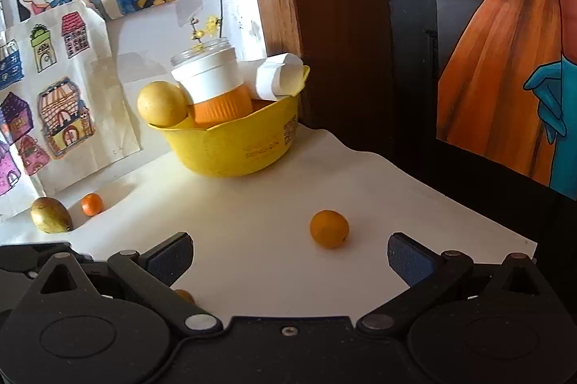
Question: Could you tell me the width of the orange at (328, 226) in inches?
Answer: Roughly 1.4 inches.

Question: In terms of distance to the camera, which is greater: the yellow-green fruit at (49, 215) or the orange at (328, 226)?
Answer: The yellow-green fruit.

